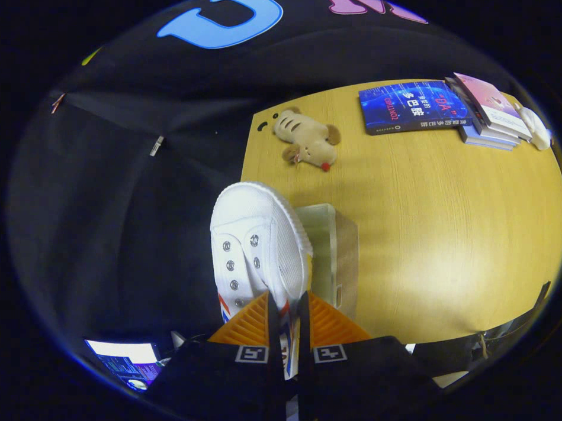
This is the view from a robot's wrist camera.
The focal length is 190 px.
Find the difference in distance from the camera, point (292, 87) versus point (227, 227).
Point (292, 87) sits 43.9 centimetres further back.
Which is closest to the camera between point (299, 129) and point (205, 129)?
It looks like point (299, 129) is nearer.
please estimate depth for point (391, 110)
Looks like 34.8 centimetres.
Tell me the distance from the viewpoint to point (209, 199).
Maybe 93.8 centimetres.
